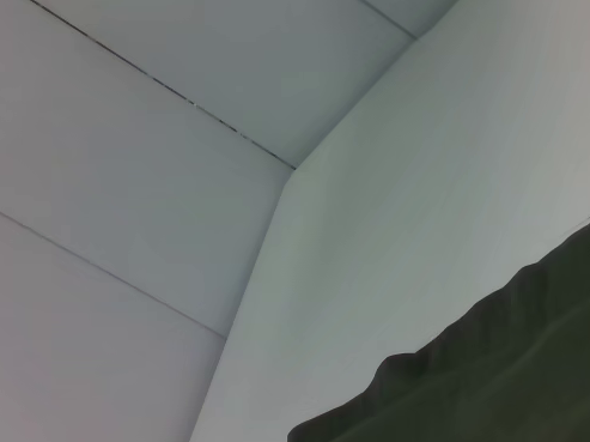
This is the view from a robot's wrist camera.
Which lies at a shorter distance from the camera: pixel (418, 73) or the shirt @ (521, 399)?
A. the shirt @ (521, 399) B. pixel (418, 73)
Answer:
A
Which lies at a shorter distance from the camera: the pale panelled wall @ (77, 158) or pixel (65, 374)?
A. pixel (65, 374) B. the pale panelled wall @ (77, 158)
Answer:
A
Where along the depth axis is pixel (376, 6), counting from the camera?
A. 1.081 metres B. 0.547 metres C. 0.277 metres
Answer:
A
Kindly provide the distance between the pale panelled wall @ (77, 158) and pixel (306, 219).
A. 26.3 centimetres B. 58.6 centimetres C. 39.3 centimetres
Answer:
C
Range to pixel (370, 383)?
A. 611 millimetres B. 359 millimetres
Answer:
A
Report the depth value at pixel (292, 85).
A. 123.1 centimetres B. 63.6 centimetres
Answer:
A
